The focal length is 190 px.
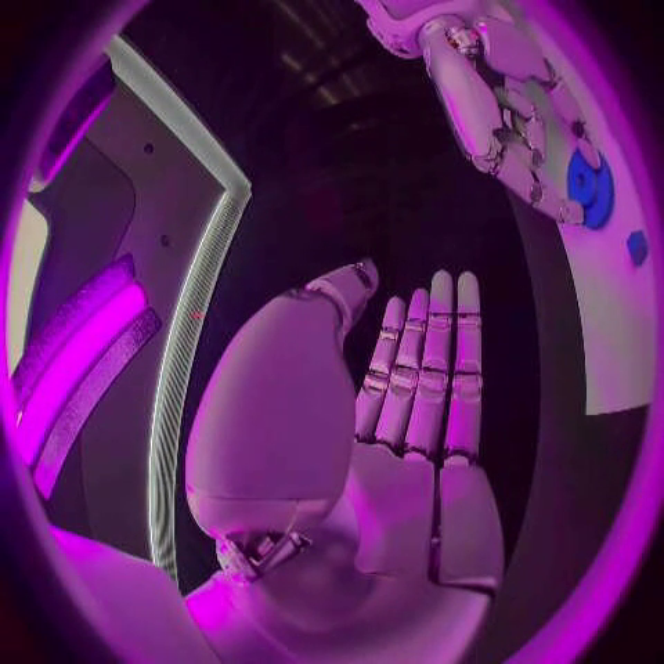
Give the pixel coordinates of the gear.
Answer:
[589, 187]

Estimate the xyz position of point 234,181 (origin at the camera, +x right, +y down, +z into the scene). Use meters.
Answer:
(-0.883, -1.072, 1.318)

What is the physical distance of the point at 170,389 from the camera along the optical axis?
1.151m

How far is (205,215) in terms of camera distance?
4.064 ft

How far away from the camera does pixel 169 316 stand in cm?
112.1

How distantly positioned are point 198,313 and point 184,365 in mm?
363

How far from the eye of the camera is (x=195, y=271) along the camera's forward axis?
4.050 ft

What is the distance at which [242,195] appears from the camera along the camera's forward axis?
1.408 meters

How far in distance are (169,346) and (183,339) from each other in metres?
0.126

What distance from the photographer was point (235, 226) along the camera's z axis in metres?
1.410

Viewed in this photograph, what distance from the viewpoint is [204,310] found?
4.291ft

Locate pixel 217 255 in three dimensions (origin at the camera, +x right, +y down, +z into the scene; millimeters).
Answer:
(-969, -520, 1339)

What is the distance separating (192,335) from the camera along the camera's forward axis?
1263 mm
